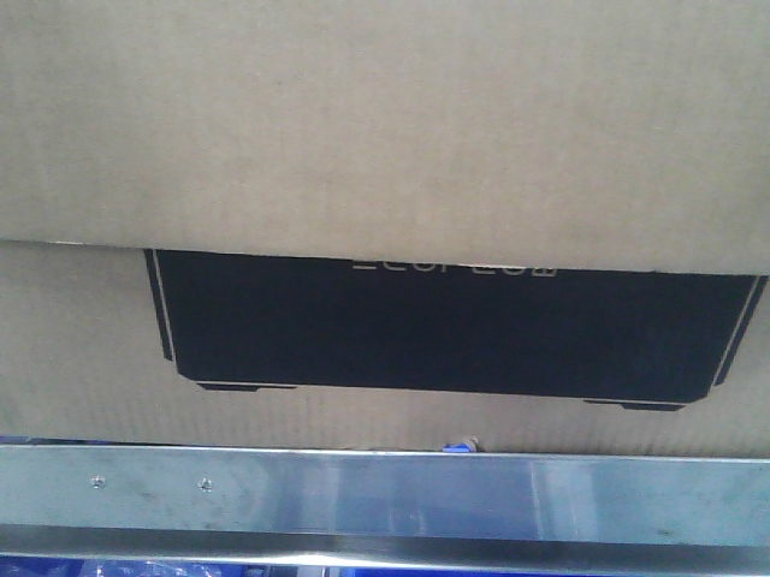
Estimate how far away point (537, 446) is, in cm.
29.4
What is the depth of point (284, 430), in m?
0.29
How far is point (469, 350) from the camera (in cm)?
26.3
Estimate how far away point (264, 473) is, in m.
0.31
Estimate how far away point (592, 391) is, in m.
0.28
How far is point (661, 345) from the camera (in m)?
0.26
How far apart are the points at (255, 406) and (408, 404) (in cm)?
7.3
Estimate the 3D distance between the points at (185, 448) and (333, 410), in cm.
8.2
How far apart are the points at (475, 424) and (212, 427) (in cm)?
12.9
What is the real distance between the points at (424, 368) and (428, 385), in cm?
1.0
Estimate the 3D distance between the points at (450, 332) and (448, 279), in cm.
2.6
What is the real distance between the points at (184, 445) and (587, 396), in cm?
20.0
